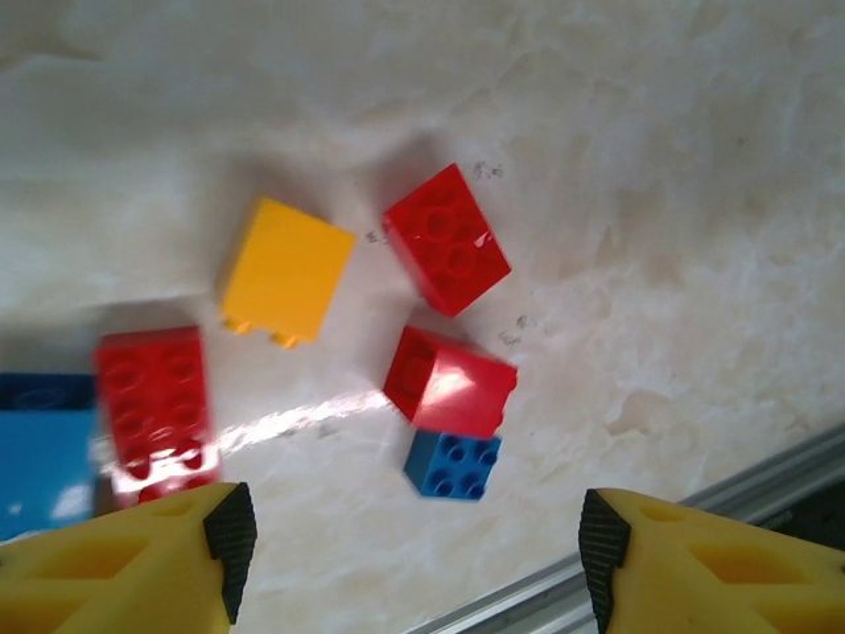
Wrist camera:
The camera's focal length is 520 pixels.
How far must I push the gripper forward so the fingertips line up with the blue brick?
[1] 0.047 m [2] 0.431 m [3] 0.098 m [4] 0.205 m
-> [3]
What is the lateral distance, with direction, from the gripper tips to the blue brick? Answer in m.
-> 0.014 m to the right
